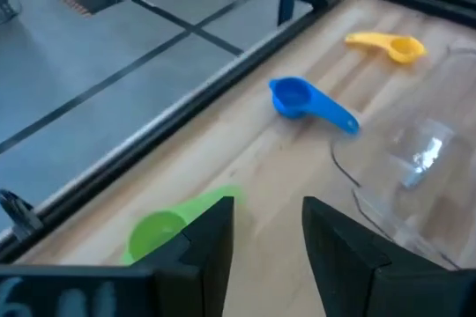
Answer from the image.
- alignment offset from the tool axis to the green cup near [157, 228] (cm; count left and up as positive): [11, -12]
